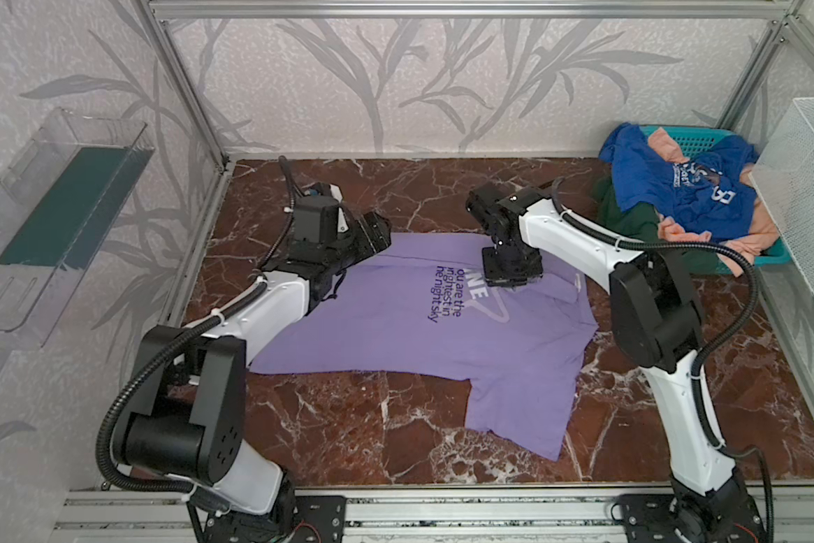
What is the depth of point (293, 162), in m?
1.24
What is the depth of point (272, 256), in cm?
72.0
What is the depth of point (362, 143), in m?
1.26
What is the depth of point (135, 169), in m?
0.75
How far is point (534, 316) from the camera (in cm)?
97.0
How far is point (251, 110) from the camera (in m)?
1.18
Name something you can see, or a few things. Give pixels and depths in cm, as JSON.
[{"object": "clear plastic tray", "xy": [83, 168], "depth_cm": 78.3}]
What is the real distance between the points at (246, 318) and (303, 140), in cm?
77.6
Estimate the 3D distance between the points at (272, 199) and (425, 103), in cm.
41.0
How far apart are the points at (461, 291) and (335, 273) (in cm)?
29.4
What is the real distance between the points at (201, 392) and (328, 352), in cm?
47.2
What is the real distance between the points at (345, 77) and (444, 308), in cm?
53.6
